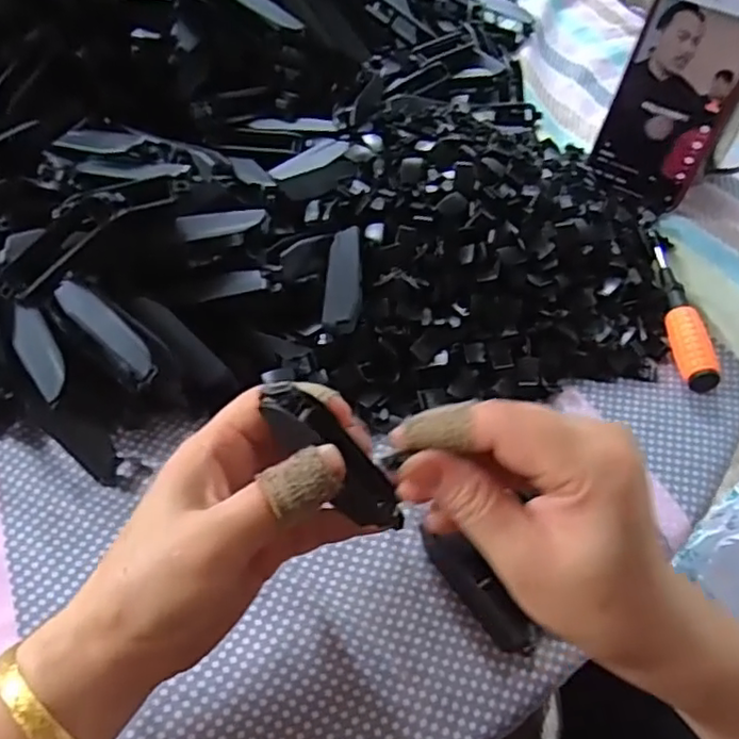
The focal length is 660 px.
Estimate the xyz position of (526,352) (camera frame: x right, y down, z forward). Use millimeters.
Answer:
(93, -10, 394)

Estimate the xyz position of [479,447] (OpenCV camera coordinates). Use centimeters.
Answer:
(3.7, 2.6, 22.2)

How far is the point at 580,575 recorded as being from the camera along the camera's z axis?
214mm

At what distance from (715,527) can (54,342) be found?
99.7cm

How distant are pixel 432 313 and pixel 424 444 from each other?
0.171 meters

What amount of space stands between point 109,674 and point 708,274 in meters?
0.440

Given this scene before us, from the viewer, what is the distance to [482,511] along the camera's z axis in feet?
0.737

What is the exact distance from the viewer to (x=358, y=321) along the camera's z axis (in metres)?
0.378

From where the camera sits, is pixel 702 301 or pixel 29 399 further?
pixel 702 301

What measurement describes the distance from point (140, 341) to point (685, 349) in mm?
315

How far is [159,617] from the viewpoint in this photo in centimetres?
22.0

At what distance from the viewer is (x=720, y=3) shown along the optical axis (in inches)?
16.93

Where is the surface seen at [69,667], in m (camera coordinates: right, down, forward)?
(-0.099, 0.099, 0.220)

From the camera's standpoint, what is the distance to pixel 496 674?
29.7cm

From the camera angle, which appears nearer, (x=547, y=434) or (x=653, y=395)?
(x=547, y=434)

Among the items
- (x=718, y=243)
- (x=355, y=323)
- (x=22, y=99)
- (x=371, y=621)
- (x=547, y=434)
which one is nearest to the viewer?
(x=547, y=434)

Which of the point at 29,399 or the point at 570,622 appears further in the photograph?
the point at 29,399

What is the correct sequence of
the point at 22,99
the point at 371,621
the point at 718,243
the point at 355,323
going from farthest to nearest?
the point at 718,243 > the point at 22,99 > the point at 355,323 > the point at 371,621

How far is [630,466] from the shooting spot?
212 millimetres

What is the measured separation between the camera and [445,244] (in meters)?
0.396

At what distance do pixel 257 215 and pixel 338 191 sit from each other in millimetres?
63

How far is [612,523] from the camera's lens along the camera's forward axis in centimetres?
21.0
